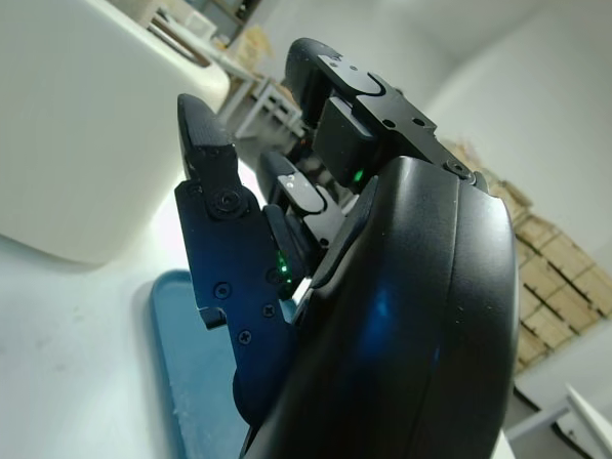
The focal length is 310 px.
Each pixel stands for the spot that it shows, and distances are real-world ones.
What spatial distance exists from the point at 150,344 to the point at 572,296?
4032 mm

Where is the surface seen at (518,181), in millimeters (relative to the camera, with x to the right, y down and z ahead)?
(2392, -538, 3520)

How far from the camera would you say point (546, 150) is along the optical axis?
341.9 cm

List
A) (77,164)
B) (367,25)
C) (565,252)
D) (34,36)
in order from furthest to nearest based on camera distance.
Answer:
1. (367,25)
2. (565,252)
3. (77,164)
4. (34,36)

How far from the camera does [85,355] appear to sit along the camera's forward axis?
0.586ft

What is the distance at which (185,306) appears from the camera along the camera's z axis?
0.256 meters

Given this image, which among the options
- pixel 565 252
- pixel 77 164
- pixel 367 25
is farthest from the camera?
pixel 367 25

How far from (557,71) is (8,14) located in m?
4.571

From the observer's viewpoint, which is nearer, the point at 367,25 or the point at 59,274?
the point at 59,274

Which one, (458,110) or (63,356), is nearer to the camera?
(63,356)

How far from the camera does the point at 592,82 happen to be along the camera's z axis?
3208 millimetres

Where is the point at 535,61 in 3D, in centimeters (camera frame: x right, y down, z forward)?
(252.8, -184.6, 339.6)

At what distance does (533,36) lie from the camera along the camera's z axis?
3.374m

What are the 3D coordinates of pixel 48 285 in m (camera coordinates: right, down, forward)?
(-0.166, 0.036, 0.192)

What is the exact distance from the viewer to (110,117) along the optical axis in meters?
0.170

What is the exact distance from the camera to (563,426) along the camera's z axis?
3.265m

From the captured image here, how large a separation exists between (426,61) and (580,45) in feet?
5.183

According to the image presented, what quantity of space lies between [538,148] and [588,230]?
101.1cm

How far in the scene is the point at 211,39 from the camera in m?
1.867

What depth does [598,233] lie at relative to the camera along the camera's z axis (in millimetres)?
3247

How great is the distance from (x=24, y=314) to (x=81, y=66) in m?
0.142

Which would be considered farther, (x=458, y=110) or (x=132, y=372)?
(x=458, y=110)

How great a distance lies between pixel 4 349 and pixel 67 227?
78mm
